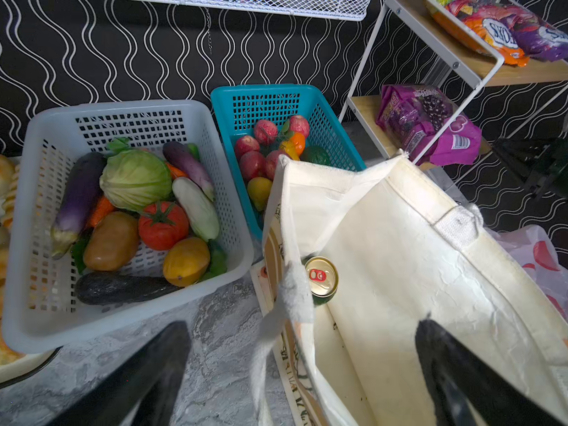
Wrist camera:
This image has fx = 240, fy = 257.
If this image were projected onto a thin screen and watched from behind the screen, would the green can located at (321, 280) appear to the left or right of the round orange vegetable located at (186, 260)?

Left.

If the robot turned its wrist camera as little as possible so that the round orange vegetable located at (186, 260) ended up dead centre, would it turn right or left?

Left.

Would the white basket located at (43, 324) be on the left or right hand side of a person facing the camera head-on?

Right.

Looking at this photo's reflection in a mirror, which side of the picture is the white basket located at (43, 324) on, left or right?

Right.

